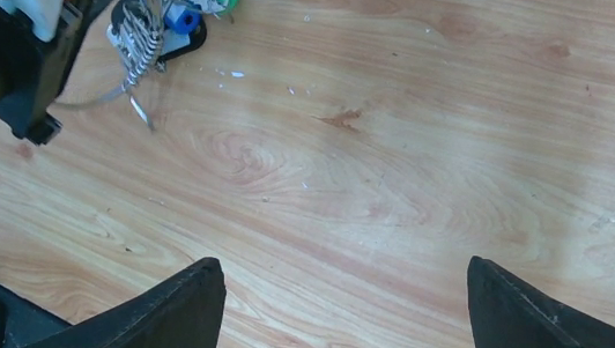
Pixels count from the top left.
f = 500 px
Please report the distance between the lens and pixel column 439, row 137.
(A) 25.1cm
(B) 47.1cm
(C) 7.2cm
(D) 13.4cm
(A) 25.1cm
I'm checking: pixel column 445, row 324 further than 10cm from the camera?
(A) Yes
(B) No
(A) Yes
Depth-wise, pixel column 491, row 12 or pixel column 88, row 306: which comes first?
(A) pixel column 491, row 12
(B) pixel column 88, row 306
(A) pixel column 491, row 12
